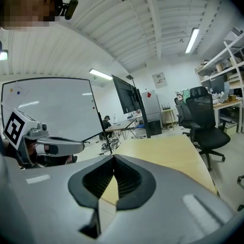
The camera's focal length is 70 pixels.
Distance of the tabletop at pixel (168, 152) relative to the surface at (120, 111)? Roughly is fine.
approx. 3.4 meters

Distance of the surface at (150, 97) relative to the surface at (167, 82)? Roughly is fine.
approx. 1.0 meters

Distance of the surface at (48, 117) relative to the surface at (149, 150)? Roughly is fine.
approx. 1.0 meters

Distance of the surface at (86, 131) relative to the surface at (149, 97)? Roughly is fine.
approx. 2.4 meters

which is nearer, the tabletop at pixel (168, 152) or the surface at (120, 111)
the tabletop at pixel (168, 152)

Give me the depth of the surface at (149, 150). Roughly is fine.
approx. 0.5 meters

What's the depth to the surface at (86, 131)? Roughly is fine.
approx. 0.9 meters

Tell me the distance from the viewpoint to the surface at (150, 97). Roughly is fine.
approx. 2.5 meters

